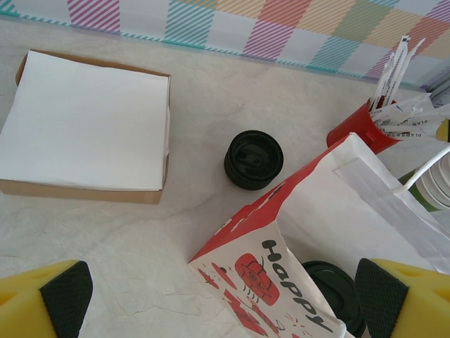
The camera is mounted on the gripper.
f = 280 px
To point my fingers straight at the round black lid near (336,285), up or down in my image?
Down, in the image.

What is the fingertip distance to the white-topped cardboard box near (85,134)?
Something like 0.345 meters.

How far must the jaws travel forward to reach the level of the round black lid near (336,285)?
The round black lid near (336,285): 0.145 meters.

Looking at the image, is the round black lid near (336,285) situated on the gripper's left or right?
Right for the round black lid near (336,285).

